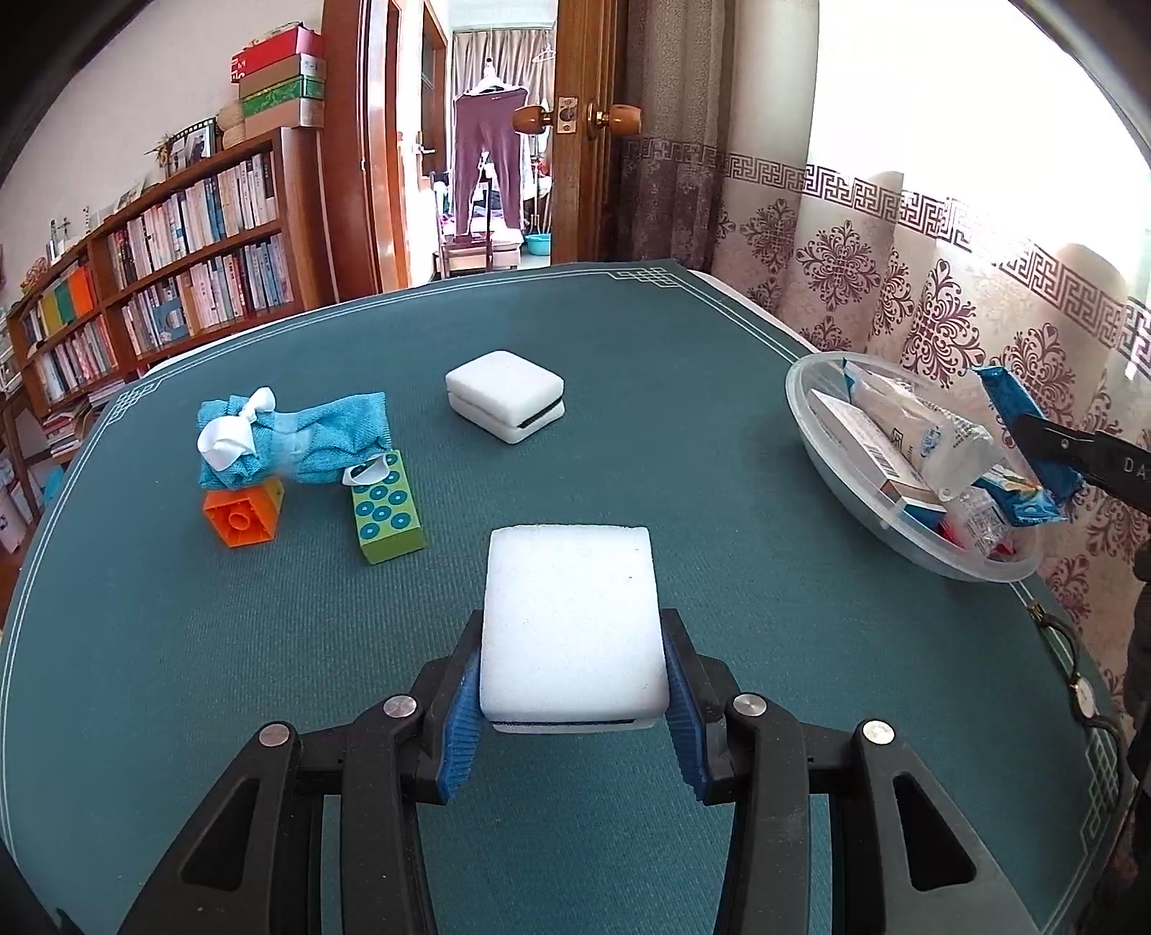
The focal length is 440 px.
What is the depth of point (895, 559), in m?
0.202
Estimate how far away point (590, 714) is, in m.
0.092
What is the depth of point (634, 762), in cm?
13.6
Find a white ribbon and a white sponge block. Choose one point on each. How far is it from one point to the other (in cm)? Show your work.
White ribbon: at (225, 436), depth ≈ 13.4 cm
White sponge block: at (573, 637), depth ≈ 10.1 cm
Offset across the image ≈ 15.2 cm
Depth offset = 13.4 - 10.1 = 3.3 cm
Total distance = √(offset across the image² + depth offset²) = √(15.2² + 3.3²) = 15.6 cm
